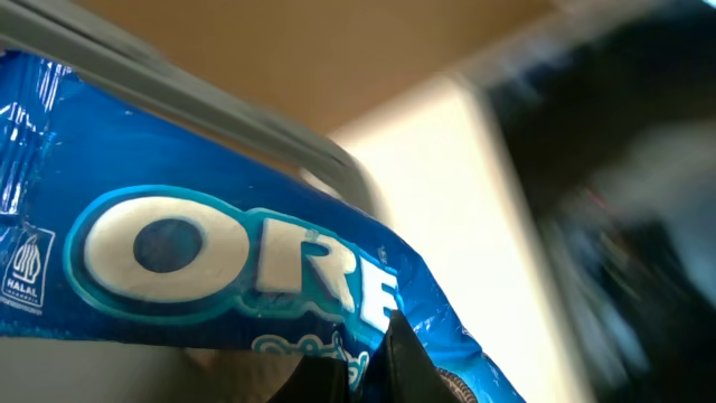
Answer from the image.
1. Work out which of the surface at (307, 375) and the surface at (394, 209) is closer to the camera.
surface at (307, 375)
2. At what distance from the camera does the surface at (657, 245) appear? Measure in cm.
48.5
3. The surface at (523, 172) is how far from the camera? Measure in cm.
59.5
